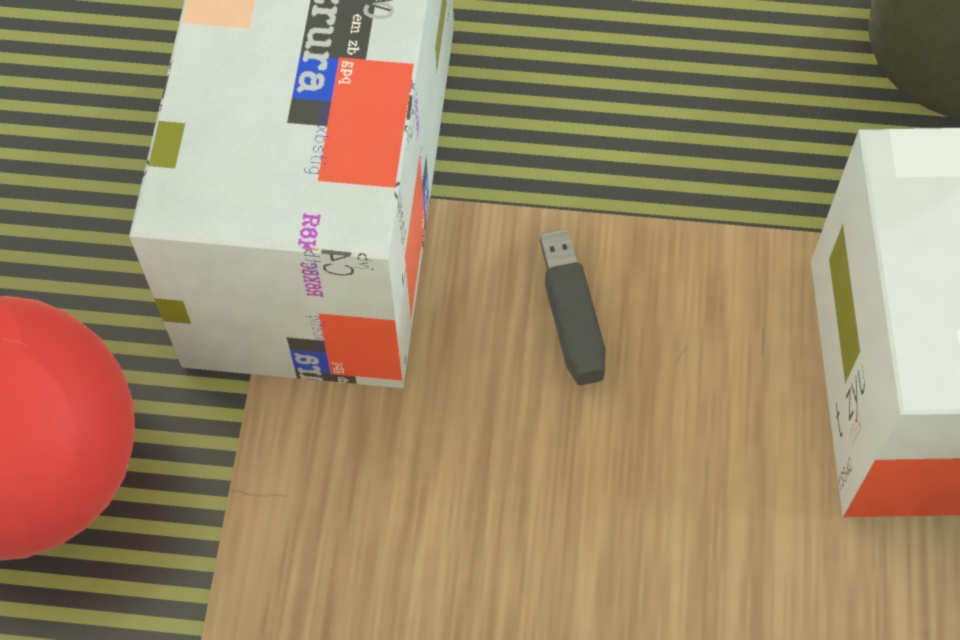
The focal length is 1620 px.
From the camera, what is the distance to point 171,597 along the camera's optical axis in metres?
0.42

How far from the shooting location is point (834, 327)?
429 millimetres

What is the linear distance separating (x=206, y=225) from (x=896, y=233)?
0.16 metres

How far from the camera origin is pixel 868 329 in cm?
39.1

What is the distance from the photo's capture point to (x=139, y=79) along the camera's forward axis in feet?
1.60

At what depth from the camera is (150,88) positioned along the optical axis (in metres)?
0.49

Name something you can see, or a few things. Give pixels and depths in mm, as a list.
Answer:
- plug [572, 309]: 439 mm

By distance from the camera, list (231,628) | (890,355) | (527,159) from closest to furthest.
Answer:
(890,355)
(231,628)
(527,159)

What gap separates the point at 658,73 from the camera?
1.602 ft

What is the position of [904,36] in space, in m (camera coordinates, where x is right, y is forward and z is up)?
(0.121, 0.462, 0.081)

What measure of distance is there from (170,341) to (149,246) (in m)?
0.07

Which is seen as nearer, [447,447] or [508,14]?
[447,447]

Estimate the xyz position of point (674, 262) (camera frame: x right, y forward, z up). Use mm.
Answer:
(55, 459, 16)

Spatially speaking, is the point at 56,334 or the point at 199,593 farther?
the point at 199,593

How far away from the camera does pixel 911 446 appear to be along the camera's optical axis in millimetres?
380

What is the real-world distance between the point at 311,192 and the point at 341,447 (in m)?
0.08

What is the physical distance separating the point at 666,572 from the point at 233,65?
0.554ft

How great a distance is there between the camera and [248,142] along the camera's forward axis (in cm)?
39.0
